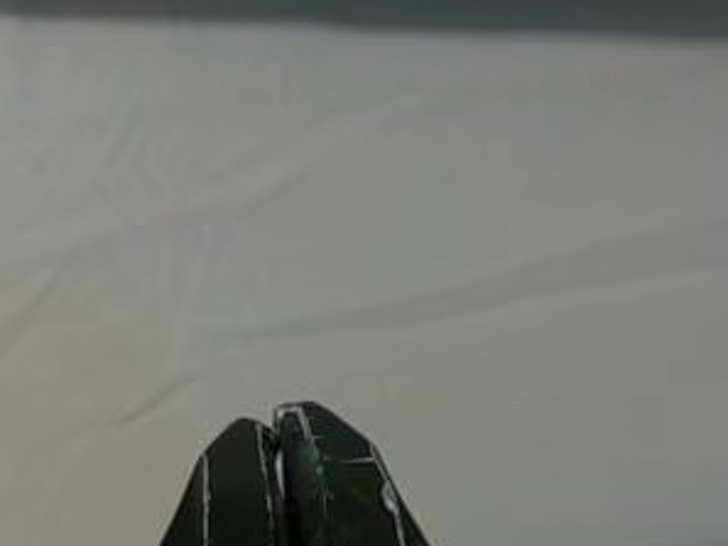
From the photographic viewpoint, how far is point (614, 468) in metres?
0.224

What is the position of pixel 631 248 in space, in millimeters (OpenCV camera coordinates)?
(60, -5, 238)

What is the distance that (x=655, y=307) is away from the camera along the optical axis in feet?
0.771

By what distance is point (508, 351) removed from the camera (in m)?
0.229

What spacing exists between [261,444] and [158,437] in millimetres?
130

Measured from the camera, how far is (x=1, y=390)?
0.712ft

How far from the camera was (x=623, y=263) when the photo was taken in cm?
23.7

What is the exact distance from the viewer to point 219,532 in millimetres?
81

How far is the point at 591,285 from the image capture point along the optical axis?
235 millimetres

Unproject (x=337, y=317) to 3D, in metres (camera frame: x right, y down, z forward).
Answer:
(-0.006, 0.010, 0.228)

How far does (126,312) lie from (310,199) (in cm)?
5.1

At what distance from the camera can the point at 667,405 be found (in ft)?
0.751

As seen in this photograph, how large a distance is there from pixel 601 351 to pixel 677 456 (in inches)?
1.09

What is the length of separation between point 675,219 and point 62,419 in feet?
0.482

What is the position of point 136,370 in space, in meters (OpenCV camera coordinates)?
(-0.052, 0.022, 0.221)

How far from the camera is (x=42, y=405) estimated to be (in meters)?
0.217
